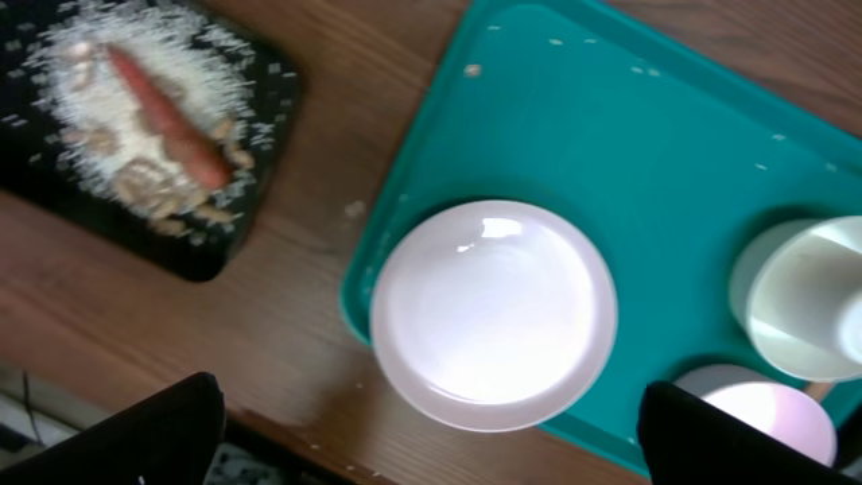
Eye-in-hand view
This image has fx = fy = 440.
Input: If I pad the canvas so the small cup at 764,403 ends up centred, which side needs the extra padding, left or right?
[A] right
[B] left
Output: A
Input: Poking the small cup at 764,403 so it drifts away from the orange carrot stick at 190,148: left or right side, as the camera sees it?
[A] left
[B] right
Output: A
